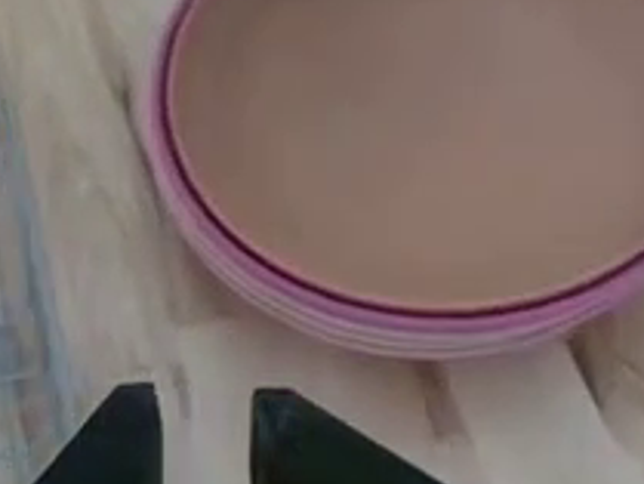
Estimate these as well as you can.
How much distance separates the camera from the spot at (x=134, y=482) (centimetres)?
7.8 centimeters
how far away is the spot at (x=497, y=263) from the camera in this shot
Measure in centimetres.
34.1 centimeters
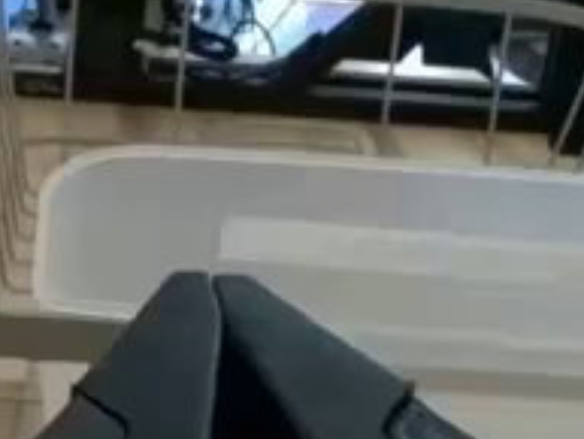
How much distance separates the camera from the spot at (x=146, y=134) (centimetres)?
60.0 centimeters
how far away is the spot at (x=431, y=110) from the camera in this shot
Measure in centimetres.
70.1 centimeters
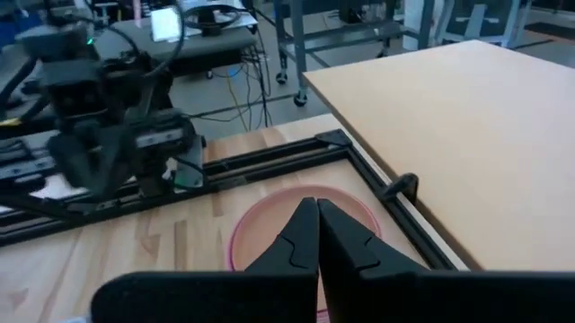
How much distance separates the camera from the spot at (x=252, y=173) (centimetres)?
55.4 centimeters
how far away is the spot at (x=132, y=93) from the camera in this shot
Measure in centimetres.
39.5 centimeters
